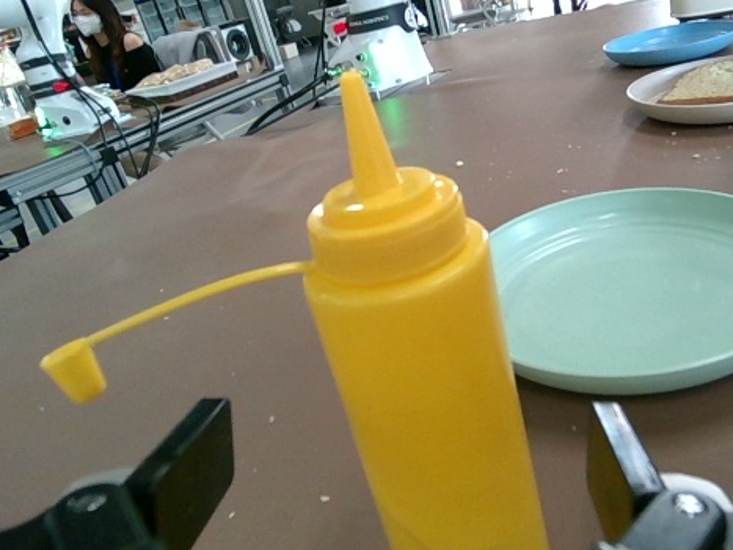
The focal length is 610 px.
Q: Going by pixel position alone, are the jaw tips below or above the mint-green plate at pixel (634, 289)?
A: below
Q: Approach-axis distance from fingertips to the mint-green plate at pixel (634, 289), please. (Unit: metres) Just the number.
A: 0.183
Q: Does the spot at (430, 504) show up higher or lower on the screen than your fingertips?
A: lower
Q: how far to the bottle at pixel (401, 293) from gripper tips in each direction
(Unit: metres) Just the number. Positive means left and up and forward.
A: (0.001, 0.042, -0.027)
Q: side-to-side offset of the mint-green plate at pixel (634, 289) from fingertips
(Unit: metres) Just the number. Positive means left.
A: -0.115
